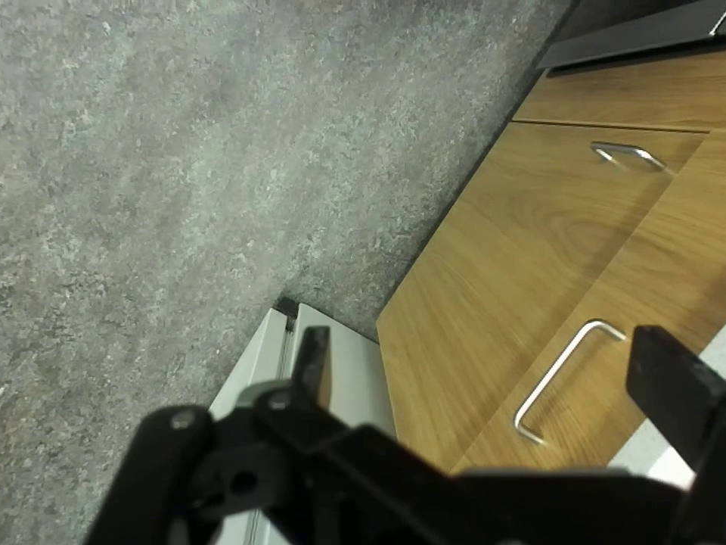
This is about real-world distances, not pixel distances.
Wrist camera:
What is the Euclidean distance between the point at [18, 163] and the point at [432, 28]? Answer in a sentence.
The segment joining the point at [18, 163] and the point at [432, 28] has a length of 85.2 cm.
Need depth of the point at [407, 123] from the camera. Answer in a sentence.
Along the camera's viewing axis, the point at [407, 123] is 110.0 cm out.
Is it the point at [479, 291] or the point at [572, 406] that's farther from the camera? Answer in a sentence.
Between the point at [479, 291] and the point at [572, 406], the one lying at greater depth is the point at [479, 291].
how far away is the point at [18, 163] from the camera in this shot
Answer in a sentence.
Measured from the camera, the point at [18, 163] is 110.6 cm away.
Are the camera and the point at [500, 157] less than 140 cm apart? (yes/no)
Yes.
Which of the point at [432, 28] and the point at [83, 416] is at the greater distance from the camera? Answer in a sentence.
Of the point at [432, 28] and the point at [83, 416], the one sitting further away is the point at [83, 416].
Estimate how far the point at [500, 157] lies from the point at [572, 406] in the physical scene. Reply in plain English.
Straight-line distance, the point at [572, 406] to the point at [500, 157]: 59.1 cm.
